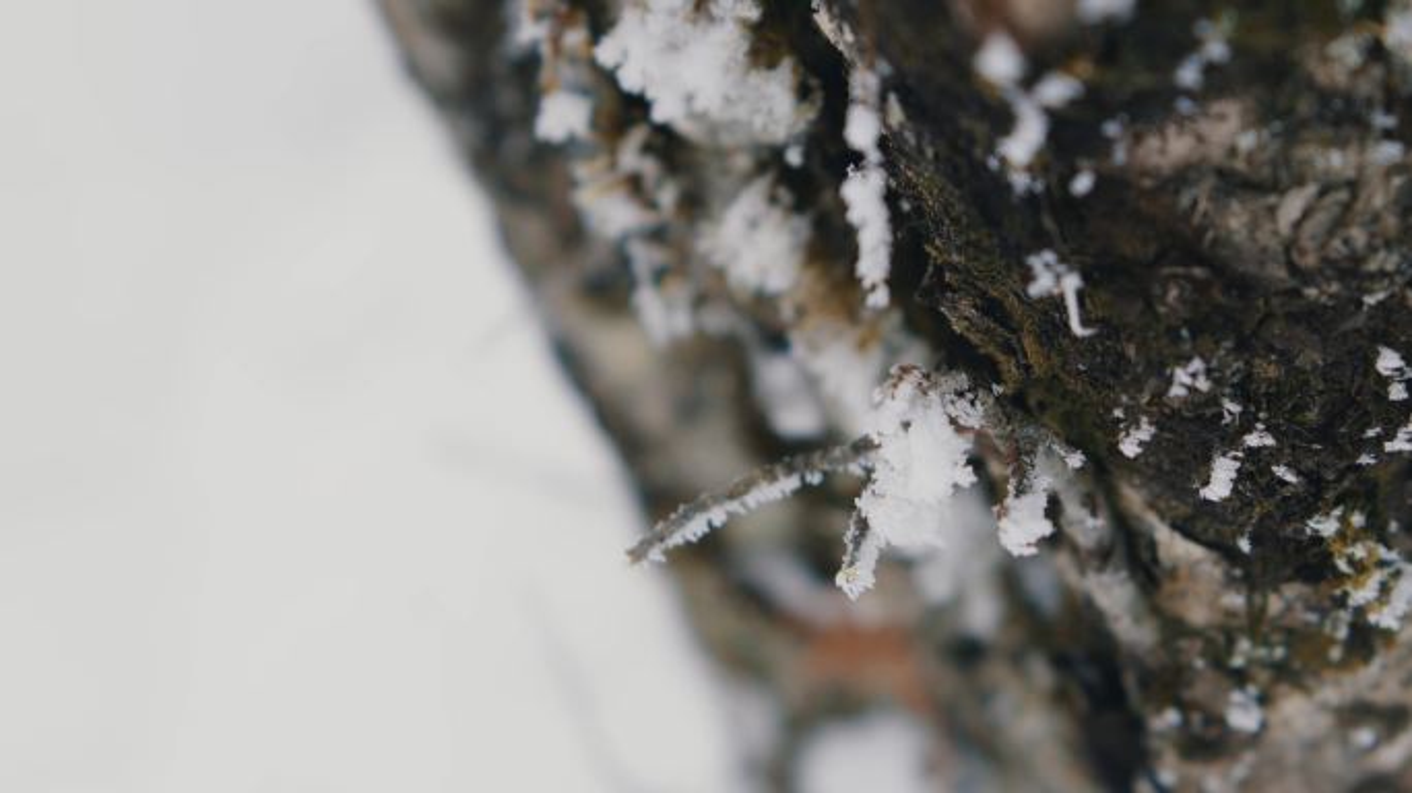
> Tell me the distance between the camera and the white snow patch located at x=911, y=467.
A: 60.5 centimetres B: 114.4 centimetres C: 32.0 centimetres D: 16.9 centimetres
D: 16.9 centimetres
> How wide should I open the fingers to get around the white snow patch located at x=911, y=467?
1.3 centimetres
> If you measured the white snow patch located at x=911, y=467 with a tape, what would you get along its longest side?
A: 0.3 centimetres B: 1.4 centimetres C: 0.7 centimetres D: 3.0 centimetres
D: 3.0 centimetres
